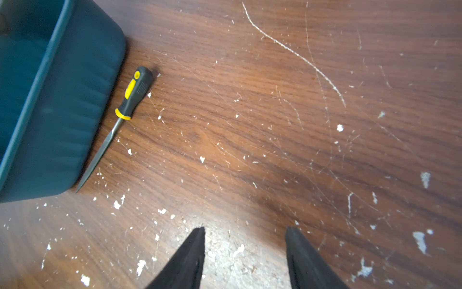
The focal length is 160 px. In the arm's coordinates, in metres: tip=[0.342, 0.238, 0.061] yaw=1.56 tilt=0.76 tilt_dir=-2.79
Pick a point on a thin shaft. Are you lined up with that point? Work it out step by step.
Thin shaft: at (106, 142)
Going straight down, the gripper lands at: (259, 223)
Gap right in the picture ≈ -0.196 m
Gap up in the picture ≈ 0.078 m
Picture right, in the arm's axes = (cos(yaw), sin(yaw)) = (cos(1.56), sin(1.56)) = (0.011, 1.000)
Picture up, in the arm's axes = (-sin(yaw), cos(yaw)) = (-1.000, 0.011)
Move = gap right * picture right + gap up * picture up = -0.196 * (0.011, 1.000) + 0.078 * (-1.000, 0.011) = (-0.080, -0.195) m
New position = tip + move = (0.342, 0.238) + (-0.080, -0.195) = (0.262, 0.043) m
Distance to move = sqrt((-0.080)^2 + (-0.195)^2) = 0.211 m
Lined up (within 0.02 m)? 0.211 >= 0.02, so no
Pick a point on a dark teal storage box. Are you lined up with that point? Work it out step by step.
Dark teal storage box: at (63, 41)
Going straight down, the gripper lands at: (259, 223)
Gap right in the picture ≈ -0.176 m
Gap up in the picture ≈ 0.155 m
Picture right, in the arm's axes = (cos(yaw), sin(yaw)) = (cos(1.56), sin(1.56)) = (0.011, 1.000)
Picture up, in the arm's axes = (-sin(yaw), cos(yaw)) = (-1.000, 0.011)
Move = gap right * picture right + gap up * picture up = -0.176 * (0.011, 1.000) + 0.155 * (-1.000, 0.011) = (-0.157, -0.174) m
New position = tip + move = (0.342, 0.238) + (-0.157, -0.174) = (0.185, 0.064) m
Distance to move = sqrt((-0.157)^2 + (-0.174)^2) = 0.234 m
Lined up (within 0.02 m)? 0.234 >= 0.02, so no
